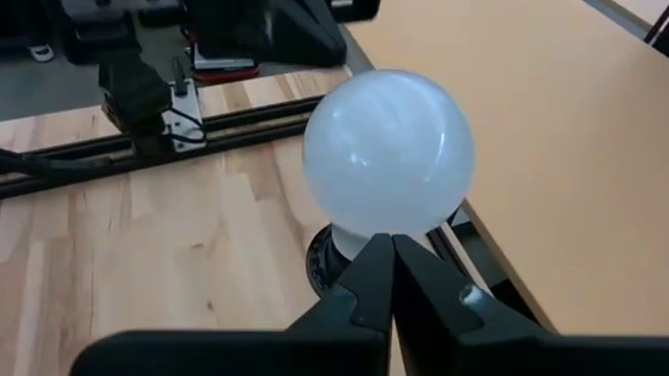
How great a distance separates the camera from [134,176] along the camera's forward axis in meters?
0.656

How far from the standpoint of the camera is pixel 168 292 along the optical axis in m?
0.536

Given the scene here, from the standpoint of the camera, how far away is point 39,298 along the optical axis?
525mm

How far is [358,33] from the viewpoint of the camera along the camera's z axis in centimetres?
92.5

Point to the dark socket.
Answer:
(325, 257)

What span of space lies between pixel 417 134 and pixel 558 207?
592mm

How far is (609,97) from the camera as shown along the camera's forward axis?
81.0 centimetres

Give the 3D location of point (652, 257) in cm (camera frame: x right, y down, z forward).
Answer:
(47.3, 10.4, 56.5)

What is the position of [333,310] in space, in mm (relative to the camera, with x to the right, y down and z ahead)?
(0, 20, 64)

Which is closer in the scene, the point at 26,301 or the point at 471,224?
the point at 26,301

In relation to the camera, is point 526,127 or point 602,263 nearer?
point 602,263

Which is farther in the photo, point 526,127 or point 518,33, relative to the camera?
point 518,33

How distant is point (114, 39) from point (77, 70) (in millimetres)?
2371

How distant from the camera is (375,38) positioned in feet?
3.006

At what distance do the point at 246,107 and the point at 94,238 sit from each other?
0.336m

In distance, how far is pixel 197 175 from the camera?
664mm

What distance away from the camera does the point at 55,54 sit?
222.0 centimetres

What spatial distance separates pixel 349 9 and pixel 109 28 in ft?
0.486
